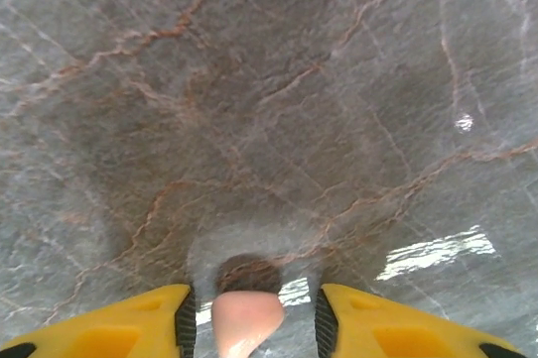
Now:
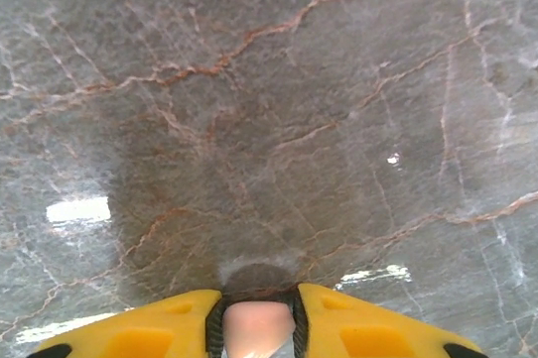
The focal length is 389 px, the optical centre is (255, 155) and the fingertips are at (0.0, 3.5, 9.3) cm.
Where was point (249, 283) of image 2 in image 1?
[266, 251]
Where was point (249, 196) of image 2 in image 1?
[244, 160]
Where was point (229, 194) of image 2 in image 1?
[223, 160]
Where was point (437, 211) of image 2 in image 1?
[459, 150]
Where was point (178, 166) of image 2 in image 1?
[164, 137]
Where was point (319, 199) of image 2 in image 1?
[319, 153]
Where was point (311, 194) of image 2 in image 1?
[309, 149]
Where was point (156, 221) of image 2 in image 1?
[158, 197]
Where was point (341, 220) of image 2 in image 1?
[350, 173]
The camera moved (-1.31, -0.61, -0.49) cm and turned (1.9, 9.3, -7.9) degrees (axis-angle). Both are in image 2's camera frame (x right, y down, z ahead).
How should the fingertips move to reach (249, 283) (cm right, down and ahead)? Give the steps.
Match in image 1: (266, 251)
Lens distortion: small
Corrected for the turn = (266, 251) rotated by (-1.9, -9.3, 7.9) degrees = (188, 262)
Disparity in x = 188 - 249 = -61 px
Pixels from centre = 188 - 255 = -67 px
Depth = (focal length · move right - pixels from centre · move ahead) / disparity = (389 · (-1.31) - (-67) · (-0.49)) / (-61) = (-509.59 - 32.83) / (-61) = -542.42 / (-61) = 8.9 cm
Right of the camera = (x - centre x) · depth / focal length = (249 - 255) · 8.9 / 389 = -0.1 cm
Down from the camera = (y - centre y) · depth / focal length = (283 - 155) · 8.9 / 389 = 2.9 cm
Offset = (right, down, depth) - fingertips = (-0.1, 2.9, 8.9) - (0.0, 3.5, 9.3) = (-0.1, -0.6, -0.4) cm
Between the fingers? yes
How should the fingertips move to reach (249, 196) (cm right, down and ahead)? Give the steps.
Match in image 1: (244, 160)
Lens distortion: small
Corrected for the turn = (244, 160) rotated by (-1.9, -9.3, 7.9) degrees = (179, 167)
Disparity in x = 179 - 249 = -70 px
Pixels from centre = 179 - 255 = -76 px
Depth = (focal length · move right - pixels from centre · move ahead) / disparity = (389 · (-1.31) - (-76) · (-0.49)) / (-70) = (-509.59 - 37.24) / (-70) = -546.83 / (-70) = 7.8 cm
Right of the camera = (x - centre x) · depth / focal length = (249 - 255) · 7.8 / 389 = -0.1 cm
Down from the camera = (y - centre y) · depth / focal length = (196 - 155) · 7.8 / 389 = 0.8 cm
Offset = (right, down, depth) - fingertips = (-0.1, 0.8, 7.8) - (0.0, 3.5, 9.3) = (-0.1, -2.7, -1.5) cm
Between the fingers? no
